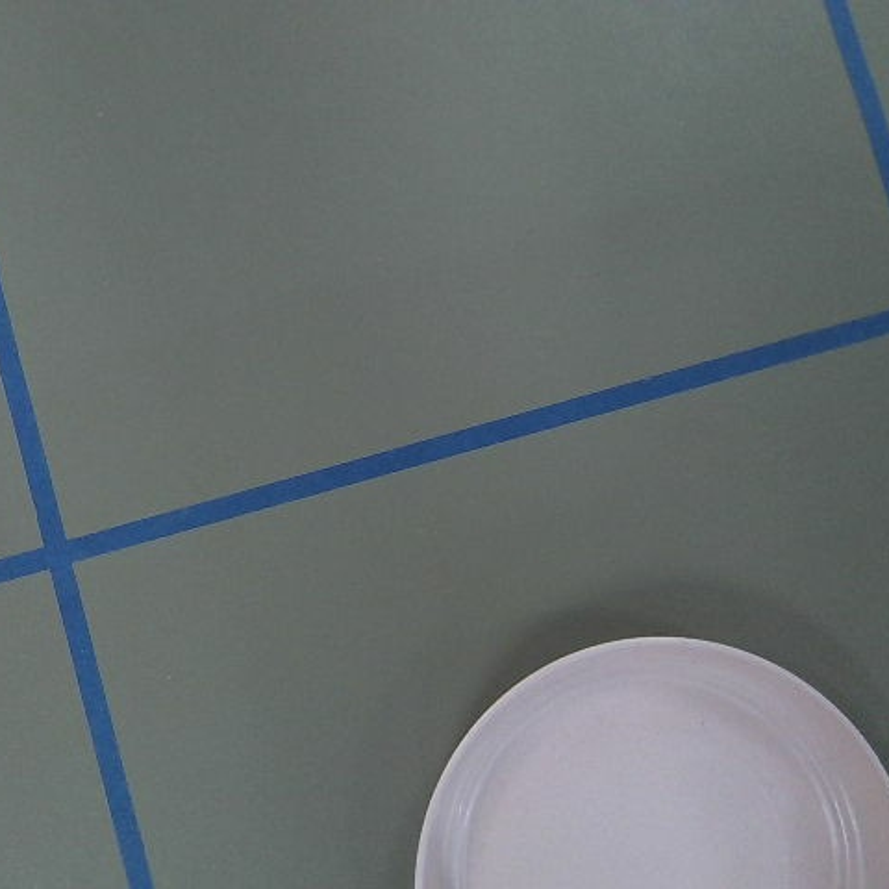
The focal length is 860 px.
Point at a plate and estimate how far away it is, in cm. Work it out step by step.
Pixel: (656, 763)
Edge pixels: (449, 763), (880, 763)
Size in pixels = 880 - 449 = 431 px
Physical size: about 17.2 cm
Distance from the camera = focal length * physical size / size in pixels = 860 * 17.2 / 431 = 34.3 cm
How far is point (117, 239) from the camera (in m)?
0.384
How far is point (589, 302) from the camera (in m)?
0.379
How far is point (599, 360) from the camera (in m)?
0.377
